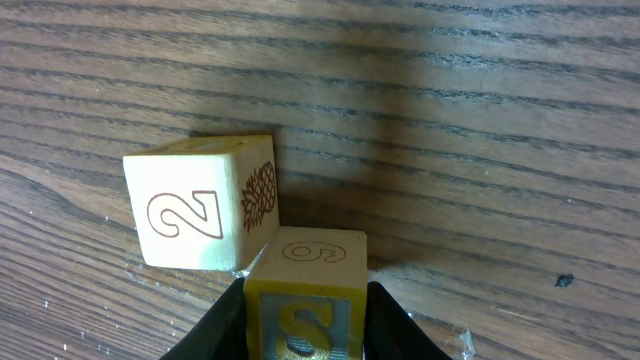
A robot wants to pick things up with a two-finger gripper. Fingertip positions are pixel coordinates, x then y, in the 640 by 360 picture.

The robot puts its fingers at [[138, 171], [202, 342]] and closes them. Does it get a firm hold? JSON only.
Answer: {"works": false, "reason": "slips"}

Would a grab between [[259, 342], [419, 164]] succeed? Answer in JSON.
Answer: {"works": false, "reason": "misses"}

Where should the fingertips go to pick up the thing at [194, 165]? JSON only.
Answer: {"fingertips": [[169, 276], [297, 73]]}

